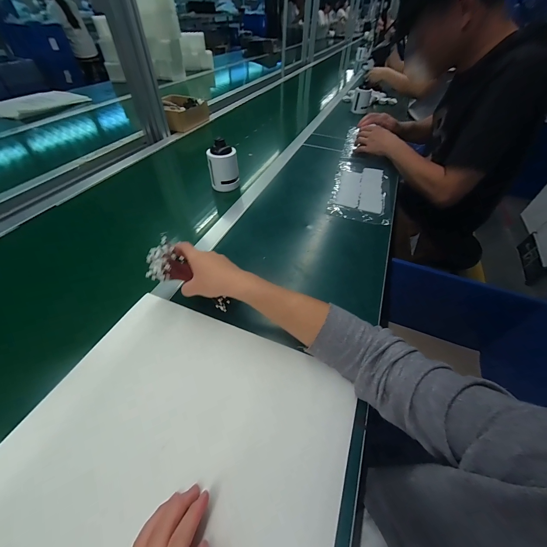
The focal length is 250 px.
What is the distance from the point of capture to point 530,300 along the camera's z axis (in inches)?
27.00

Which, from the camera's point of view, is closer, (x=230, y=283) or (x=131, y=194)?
(x=230, y=283)

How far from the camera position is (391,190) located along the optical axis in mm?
701

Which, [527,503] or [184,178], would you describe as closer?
[527,503]

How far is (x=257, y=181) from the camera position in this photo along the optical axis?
0.750 m

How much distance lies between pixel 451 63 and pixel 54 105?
158.0cm

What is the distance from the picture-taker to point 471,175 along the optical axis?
2.189ft

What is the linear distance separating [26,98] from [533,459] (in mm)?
1782

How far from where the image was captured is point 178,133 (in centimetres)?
93.6

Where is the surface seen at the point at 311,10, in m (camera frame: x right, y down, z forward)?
(0.261, -1.796, 1.701)

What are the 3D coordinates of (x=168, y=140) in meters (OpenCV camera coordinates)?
(-0.381, -0.484, 0.903)

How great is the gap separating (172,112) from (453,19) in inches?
33.52

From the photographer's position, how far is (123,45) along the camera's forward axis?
0.733 metres

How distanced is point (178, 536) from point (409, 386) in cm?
25.4

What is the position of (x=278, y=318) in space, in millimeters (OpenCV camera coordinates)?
(7, 65, 359)

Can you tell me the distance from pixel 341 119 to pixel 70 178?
1113mm

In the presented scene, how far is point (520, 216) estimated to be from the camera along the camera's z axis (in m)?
1.488

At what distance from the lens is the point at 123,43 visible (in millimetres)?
728

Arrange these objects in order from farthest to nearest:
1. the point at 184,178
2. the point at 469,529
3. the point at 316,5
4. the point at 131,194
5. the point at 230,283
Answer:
the point at 316,5 > the point at 184,178 > the point at 131,194 > the point at 230,283 > the point at 469,529

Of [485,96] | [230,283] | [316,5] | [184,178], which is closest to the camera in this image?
[230,283]

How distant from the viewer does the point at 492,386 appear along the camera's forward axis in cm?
23.3

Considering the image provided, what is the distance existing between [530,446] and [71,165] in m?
1.126
